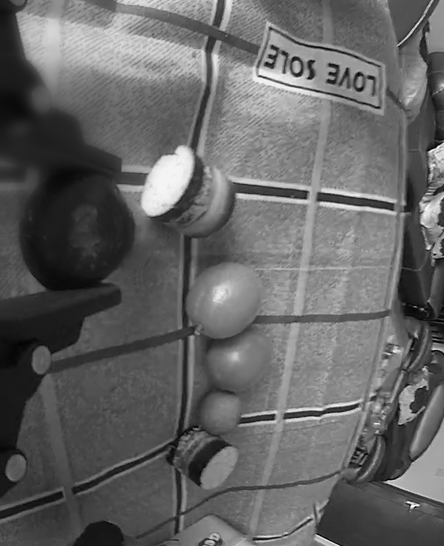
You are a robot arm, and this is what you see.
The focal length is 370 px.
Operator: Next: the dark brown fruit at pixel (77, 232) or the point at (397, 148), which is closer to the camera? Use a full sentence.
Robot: Of the dark brown fruit at pixel (77, 232) and the point at (397, 148), the lower depth value goes to the dark brown fruit at pixel (77, 232).
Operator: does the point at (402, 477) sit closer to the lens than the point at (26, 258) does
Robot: no
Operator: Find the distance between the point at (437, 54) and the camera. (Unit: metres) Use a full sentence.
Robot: Relative to the camera, the point at (437, 54) sits at a depth of 1.644 meters.
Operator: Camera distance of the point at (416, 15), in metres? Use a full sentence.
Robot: Measured from the camera, the point at (416, 15) is 0.628 meters away.
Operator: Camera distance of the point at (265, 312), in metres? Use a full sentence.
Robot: The estimated depth of the point at (265, 312) from the camera is 0.226 meters.
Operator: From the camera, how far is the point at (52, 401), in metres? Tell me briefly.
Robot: The depth at the point at (52, 401) is 0.142 meters.
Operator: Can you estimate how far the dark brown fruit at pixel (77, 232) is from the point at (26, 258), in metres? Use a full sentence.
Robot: The segment joining the point at (26, 258) and the dark brown fruit at pixel (77, 232) has a length of 0.018 meters.
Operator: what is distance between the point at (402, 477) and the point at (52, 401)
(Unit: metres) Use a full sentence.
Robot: The estimated distance from the point at (52, 401) to the point at (402, 477) is 4.286 meters.
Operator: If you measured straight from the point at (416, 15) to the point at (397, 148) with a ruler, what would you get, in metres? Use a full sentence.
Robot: distance from the point at (416, 15) to the point at (397, 148) is roughly 0.746 meters
